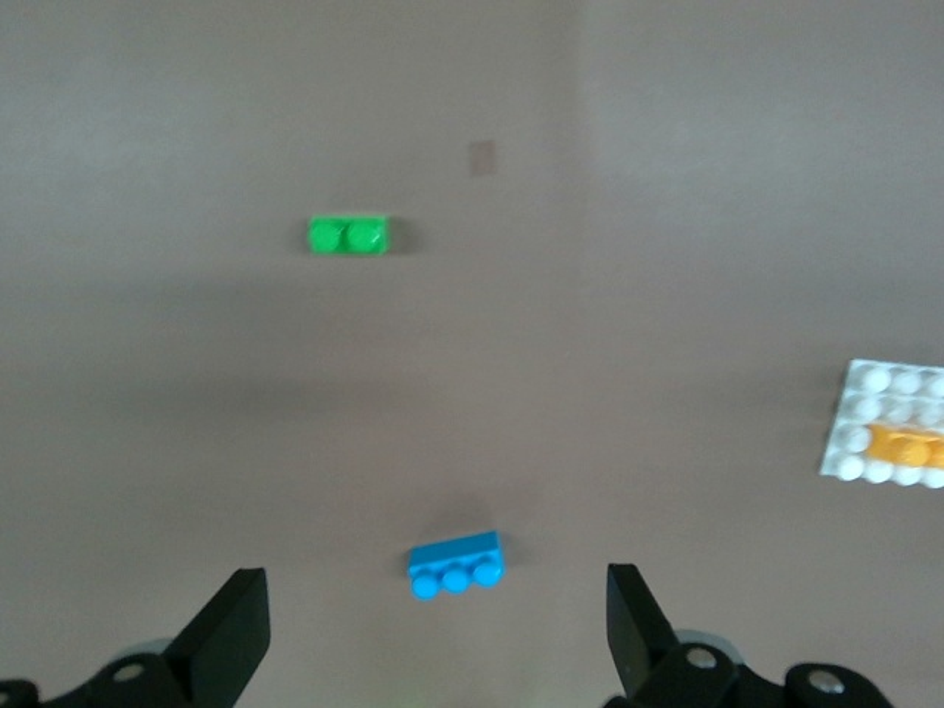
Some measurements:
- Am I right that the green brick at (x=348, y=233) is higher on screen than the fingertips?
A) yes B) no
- A) yes
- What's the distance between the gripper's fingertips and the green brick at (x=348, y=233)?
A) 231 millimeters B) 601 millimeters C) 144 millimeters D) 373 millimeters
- D) 373 millimeters
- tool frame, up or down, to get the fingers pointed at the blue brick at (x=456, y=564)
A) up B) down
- B) down
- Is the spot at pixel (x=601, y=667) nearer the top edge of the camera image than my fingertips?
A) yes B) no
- B) no
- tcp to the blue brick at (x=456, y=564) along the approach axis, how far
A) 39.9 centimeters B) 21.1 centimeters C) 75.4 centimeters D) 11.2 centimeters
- A) 39.9 centimeters
